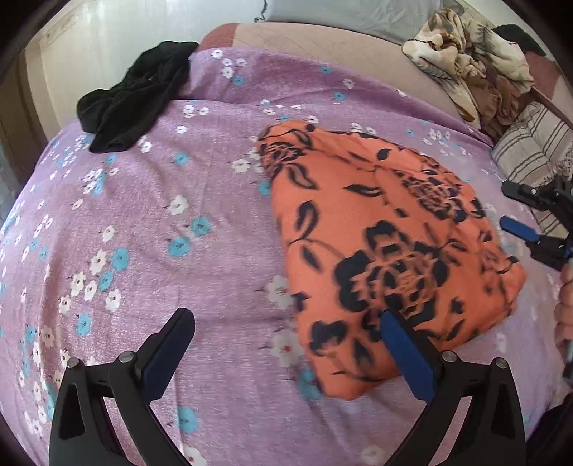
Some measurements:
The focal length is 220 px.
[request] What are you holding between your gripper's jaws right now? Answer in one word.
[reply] Nothing
[request] For the black garment at (x=136, y=97) and the purple flowered bedsheet at (x=179, y=251), which is farther from the camera?
[reply] the black garment
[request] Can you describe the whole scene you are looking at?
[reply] A purple sheet with white and blue flowers is spread over what looks like a sofa. An orange cloth item with a dark floral pattern lies on it, and a black cloth is draped near the back. A bundled beige and brown fabric and a striped cushion are at the upper right.
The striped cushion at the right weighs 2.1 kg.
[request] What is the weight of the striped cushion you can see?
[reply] 2.1 kg
[request] Which lies at the greater depth: the spot at (x=230, y=418) or the spot at (x=374, y=160)?
[reply] the spot at (x=374, y=160)
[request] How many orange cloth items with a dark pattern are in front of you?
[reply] There is one orange patterned cloth item.
